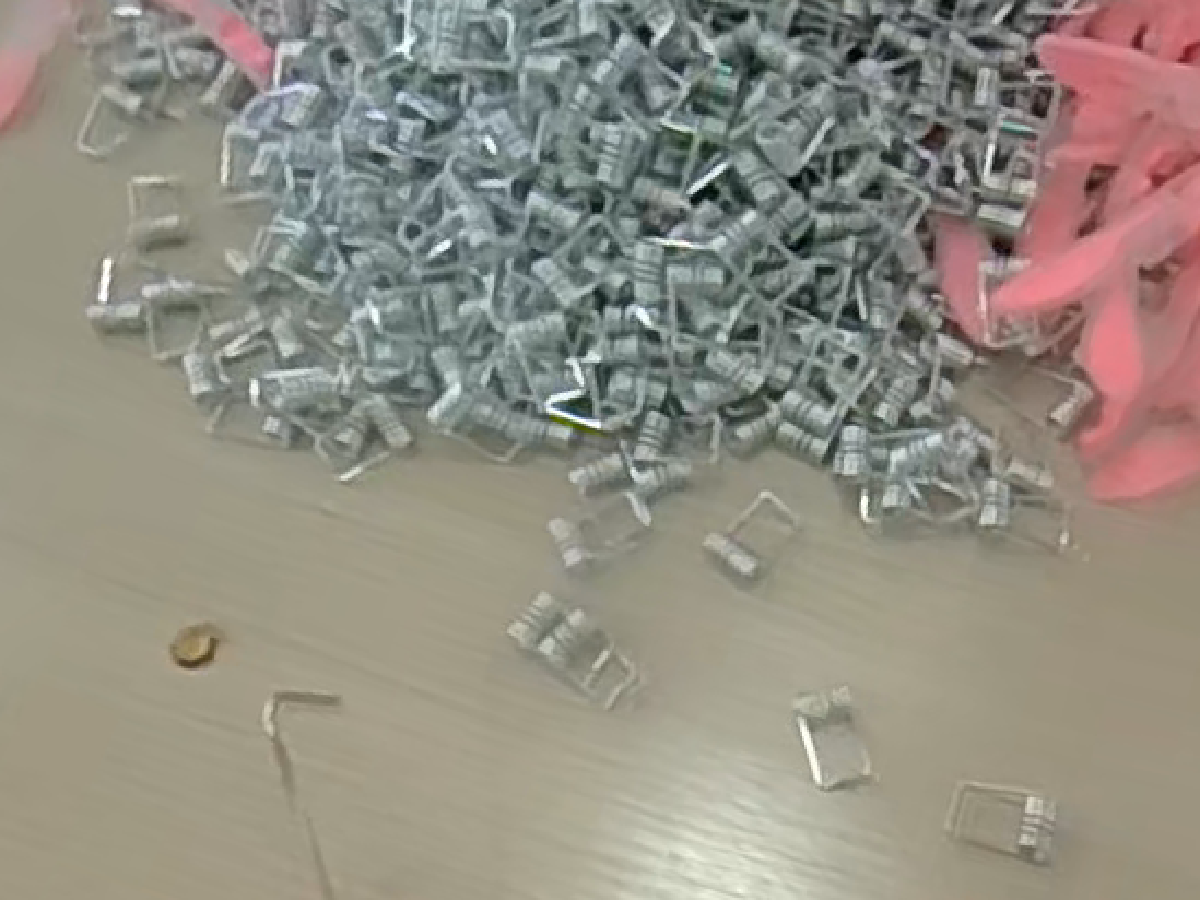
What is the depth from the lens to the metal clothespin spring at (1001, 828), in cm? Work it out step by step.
Edge pixels: (949, 805), (1055, 834)
Physical size across the line of sight ≈ 2.4 cm
Size in the image = √((1055 − 949)² + (834 − 805)²) = 110 px
Focal length ≈ 1450 px
Distance = focal length × physical size / size in the image = 1450 × 2.4 / 110 = 31.6 cm
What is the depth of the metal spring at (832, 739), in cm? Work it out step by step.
Edge pixels: (816, 691), (846, 790)
Physical size across the line of sight ≈ 2.3 cm
Size in the image = √((846 − 816)² + (790 − 691)²) = 103 px
Distance = focal length × physical size / size in the image = 1450 × 2.3 / 103 = 32.4 cm
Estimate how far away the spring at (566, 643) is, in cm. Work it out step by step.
Edge pixels: (523, 610), (634, 690)
Physical size across the line of sight ≈ 3.2 cm
Size in the image = √((634 − 523)² + (690 − 610)²) = 137 px
Distance = focal length × physical size / size in the image = 1450 × 3.2 / 137 = 33.9 cm
